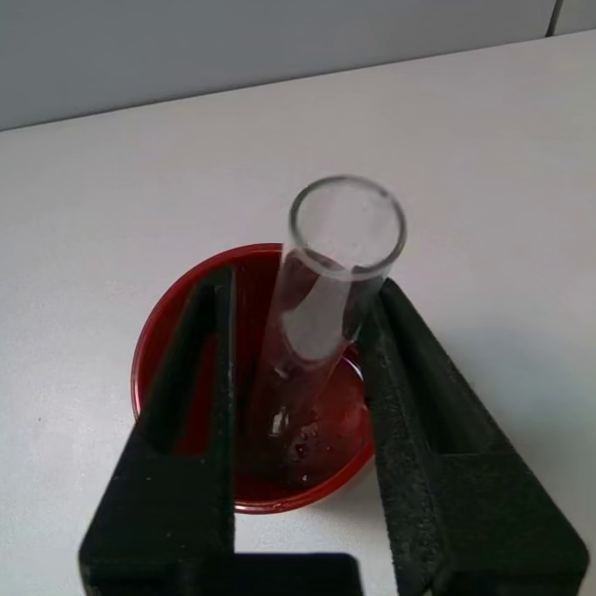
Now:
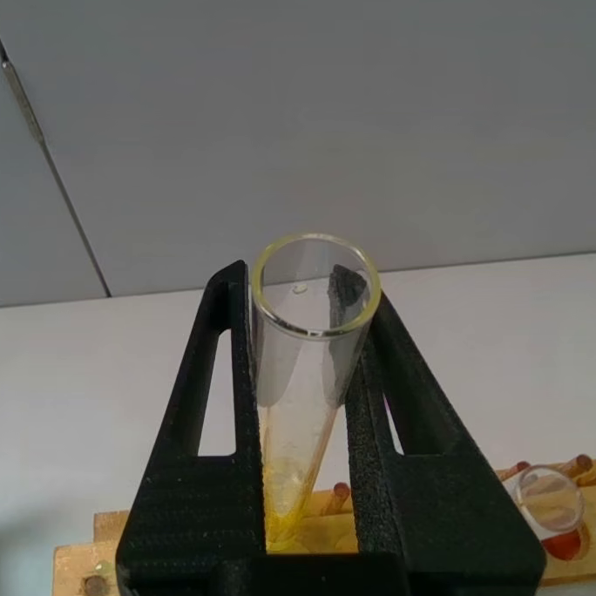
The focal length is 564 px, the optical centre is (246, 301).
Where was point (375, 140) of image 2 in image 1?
out of view
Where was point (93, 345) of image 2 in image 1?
[536, 100]
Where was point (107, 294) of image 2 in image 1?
[546, 26]
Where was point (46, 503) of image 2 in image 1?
[521, 312]
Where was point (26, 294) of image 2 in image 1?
[428, 34]
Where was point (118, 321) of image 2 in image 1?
[568, 65]
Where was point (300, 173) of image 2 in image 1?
out of view
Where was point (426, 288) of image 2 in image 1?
out of view
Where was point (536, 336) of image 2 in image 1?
out of view
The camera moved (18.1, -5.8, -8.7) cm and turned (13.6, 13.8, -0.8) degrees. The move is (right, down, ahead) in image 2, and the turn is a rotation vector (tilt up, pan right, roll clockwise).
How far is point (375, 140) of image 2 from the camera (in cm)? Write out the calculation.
In image 1: out of view, so can't triangulate
Depth by eye ~ 31.3 cm
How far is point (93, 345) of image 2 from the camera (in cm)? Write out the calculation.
In image 1: (536, 100)
Lens distortion: small
Without the rotation = (536, 100) rotated by (-13.6, -13.8, 0.8) degrees = (372, 255)
Disparity in x = 372 - 93 = 279 px
Pixels from centre = 372 - 246 = 126 px
Depth = (focal length * move right - pixels from centre * move ahead) / disparity = (564 * 18.1 - 126 * (-8.7)) / 279 = (10208.4 - (-1096.2)) / 279 = 11304.6 / 279 = 40.5 cm
